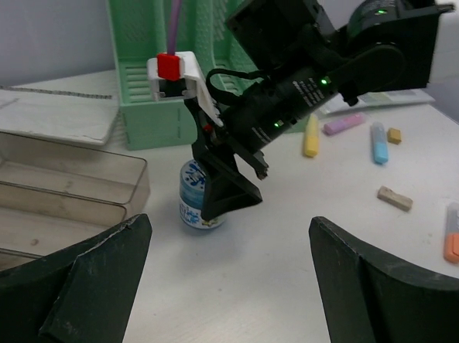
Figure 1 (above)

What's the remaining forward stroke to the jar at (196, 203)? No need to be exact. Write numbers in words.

One hundred forty-one millimetres

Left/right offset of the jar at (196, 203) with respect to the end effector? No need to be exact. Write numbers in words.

Left by forty-eight millimetres

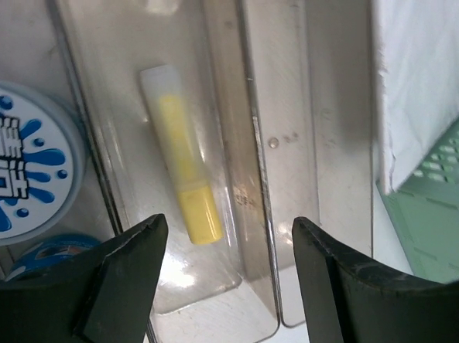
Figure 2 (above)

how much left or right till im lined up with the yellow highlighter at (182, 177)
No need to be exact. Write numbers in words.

Left by thirty-three millimetres

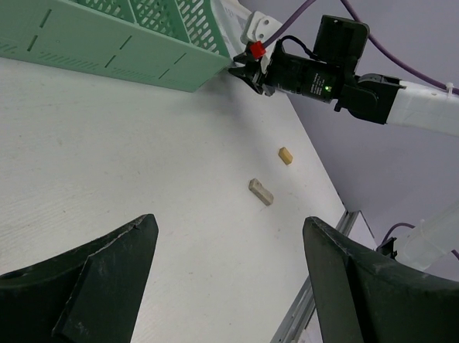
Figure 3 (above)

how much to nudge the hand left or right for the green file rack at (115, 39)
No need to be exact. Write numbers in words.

Left by one hundred twenty-eight millimetres

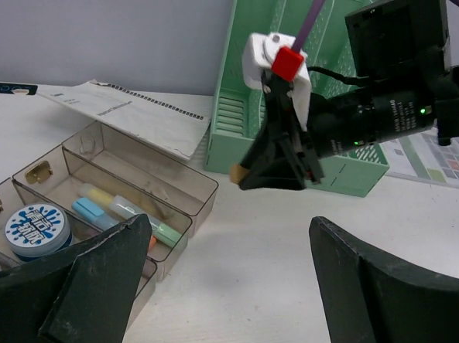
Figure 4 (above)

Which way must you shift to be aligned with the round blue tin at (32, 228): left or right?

Left

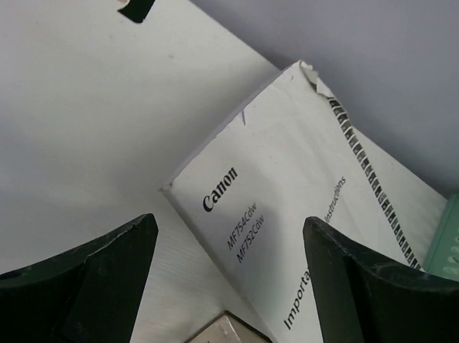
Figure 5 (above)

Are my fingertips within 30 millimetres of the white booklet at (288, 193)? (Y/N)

N

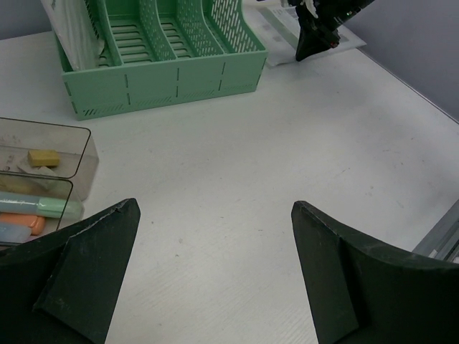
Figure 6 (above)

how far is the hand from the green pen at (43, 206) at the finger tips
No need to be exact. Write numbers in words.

Two hundred seventy-eight millimetres

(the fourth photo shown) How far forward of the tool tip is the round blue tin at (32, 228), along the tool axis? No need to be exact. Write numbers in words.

Ninety-six millimetres

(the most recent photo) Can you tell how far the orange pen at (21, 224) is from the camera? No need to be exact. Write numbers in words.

Three hundred twenty-two millimetres

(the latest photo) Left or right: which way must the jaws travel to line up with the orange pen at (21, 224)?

Left

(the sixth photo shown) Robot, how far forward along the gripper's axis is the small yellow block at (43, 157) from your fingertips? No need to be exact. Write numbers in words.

One hundred seventy-one millimetres

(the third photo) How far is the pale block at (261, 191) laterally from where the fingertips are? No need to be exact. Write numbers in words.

Right by forty-one millimetres

